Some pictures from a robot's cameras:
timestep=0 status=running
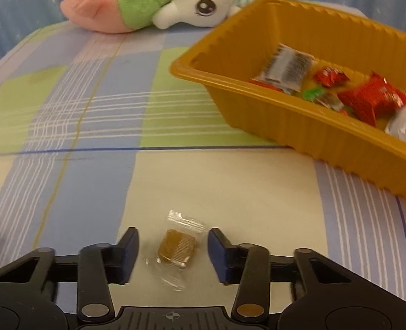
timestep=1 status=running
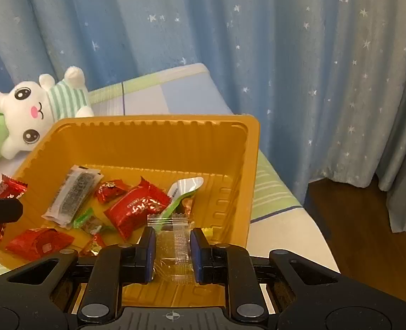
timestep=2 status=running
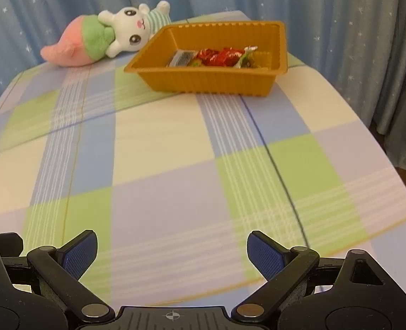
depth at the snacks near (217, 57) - 474 mm.
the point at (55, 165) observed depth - 399 mm.
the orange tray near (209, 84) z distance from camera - 430 mm.
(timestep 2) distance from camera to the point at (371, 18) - 884 mm.
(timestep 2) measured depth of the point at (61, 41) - 535 mm.
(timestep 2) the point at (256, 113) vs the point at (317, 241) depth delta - 145 mm.
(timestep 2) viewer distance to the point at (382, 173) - 302 mm.
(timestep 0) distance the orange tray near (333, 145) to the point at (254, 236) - 83 mm.
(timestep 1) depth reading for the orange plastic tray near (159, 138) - 300 mm.
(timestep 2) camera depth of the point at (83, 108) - 489 mm.
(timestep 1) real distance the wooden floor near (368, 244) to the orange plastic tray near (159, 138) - 1086 mm.
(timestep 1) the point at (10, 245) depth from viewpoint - 213 mm.
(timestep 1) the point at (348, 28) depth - 683 mm.
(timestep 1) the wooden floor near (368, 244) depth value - 959 mm.
